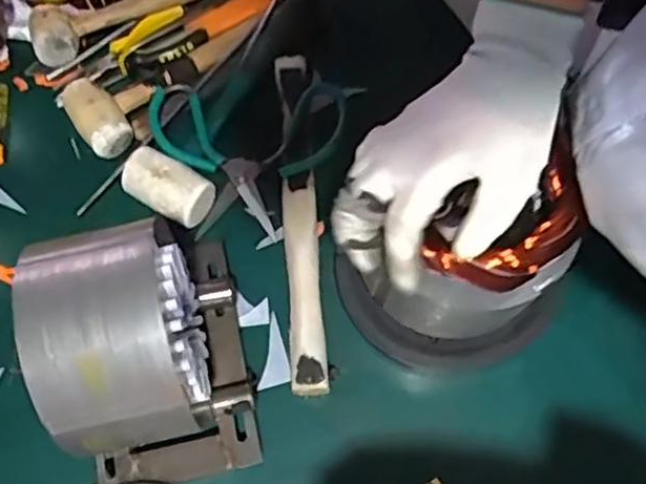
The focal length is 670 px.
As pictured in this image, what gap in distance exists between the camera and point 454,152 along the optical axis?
0.39 metres

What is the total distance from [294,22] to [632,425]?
49.2 centimetres

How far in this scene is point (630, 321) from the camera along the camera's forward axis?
58.1 cm

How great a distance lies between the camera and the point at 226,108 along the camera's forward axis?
0.66m

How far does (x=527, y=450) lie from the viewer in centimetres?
56.4

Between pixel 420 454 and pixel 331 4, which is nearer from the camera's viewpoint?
pixel 420 454

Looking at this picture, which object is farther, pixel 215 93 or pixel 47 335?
pixel 215 93

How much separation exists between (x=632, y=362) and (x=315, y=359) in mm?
275

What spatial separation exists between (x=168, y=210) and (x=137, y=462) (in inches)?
8.74

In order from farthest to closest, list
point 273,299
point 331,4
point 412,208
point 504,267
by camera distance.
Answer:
point 331,4 > point 273,299 > point 504,267 > point 412,208

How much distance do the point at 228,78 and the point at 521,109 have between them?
0.36 metres

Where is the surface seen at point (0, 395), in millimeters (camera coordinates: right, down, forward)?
(-284, 136, 575)

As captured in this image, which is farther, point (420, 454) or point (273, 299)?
point (273, 299)

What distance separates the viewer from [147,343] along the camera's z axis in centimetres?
41.8

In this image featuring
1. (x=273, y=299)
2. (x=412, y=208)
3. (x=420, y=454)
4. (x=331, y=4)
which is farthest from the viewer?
(x=331, y=4)

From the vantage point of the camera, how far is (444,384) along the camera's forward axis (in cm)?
57.5

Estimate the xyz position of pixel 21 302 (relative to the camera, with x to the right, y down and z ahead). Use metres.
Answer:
(-0.192, 0.040, 0.423)

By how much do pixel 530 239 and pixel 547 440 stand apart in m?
0.23

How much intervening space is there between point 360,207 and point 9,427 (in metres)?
0.38

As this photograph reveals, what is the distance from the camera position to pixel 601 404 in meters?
0.57

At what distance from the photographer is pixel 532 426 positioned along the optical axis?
1.871ft

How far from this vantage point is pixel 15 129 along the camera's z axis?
705 mm

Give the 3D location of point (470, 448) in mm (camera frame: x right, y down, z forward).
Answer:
(127, 179, 563)
